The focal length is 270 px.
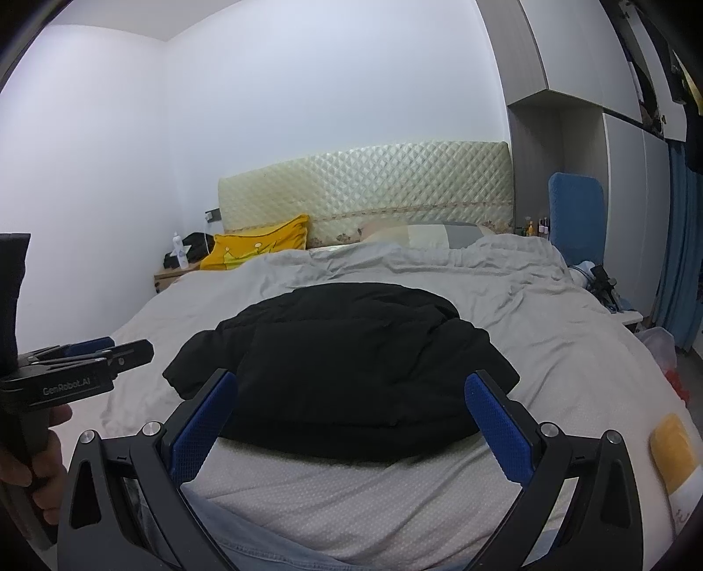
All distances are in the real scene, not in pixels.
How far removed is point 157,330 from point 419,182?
4.421ft

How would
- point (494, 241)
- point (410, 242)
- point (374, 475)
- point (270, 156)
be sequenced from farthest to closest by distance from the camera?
point (270, 156) > point (410, 242) > point (494, 241) > point (374, 475)

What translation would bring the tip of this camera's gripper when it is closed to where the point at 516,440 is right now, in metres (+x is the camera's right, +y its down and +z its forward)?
(0.051, 0.010, -0.065)

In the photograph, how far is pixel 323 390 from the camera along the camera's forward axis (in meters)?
0.319

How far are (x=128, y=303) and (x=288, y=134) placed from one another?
1.393 metres

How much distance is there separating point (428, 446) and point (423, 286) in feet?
1.884

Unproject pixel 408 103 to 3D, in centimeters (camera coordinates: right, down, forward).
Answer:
(31.7, -103.4, 119.0)

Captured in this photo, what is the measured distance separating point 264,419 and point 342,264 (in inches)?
28.80

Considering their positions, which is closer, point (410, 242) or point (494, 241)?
point (494, 241)

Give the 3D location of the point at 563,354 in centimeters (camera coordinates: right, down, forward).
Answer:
(42.8, 12.3, 41.1)

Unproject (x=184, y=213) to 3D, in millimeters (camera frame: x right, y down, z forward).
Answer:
(-1230, -597, 1683)

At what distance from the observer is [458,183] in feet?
4.099

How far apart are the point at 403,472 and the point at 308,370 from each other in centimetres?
18.5

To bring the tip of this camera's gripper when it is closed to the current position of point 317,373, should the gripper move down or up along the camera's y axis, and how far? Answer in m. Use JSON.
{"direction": "down", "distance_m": 0.064}

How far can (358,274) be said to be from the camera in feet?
3.091

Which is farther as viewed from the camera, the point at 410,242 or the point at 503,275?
the point at 410,242

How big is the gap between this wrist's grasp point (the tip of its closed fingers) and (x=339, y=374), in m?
0.210

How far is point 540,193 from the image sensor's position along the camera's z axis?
3.900 ft

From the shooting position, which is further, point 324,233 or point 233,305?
point 324,233

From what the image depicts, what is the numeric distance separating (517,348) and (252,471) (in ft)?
1.709

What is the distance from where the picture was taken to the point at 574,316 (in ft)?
1.673

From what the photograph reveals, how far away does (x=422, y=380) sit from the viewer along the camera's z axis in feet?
1.036

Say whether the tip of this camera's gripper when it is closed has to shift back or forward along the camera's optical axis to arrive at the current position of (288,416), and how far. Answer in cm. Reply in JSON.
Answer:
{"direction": "forward", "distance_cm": 18.1}

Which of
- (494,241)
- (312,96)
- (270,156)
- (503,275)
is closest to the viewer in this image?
(503,275)

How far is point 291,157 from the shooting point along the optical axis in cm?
141.2

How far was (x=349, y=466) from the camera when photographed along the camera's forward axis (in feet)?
1.013

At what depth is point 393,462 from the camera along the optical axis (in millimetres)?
305
